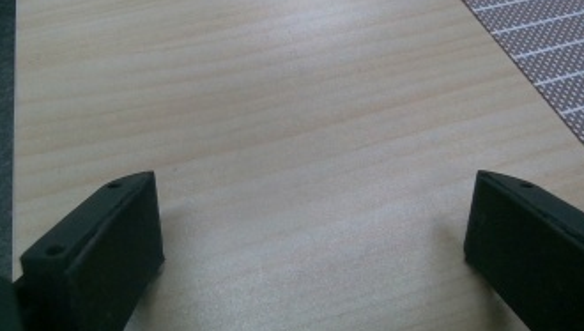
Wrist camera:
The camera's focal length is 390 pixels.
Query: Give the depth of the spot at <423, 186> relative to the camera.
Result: 11.2 cm
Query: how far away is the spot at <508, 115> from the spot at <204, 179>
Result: 9.8 cm
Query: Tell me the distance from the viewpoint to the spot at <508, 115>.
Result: 12.6 cm
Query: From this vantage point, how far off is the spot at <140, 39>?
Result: 13.7 cm
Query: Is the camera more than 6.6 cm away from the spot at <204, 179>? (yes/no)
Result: yes
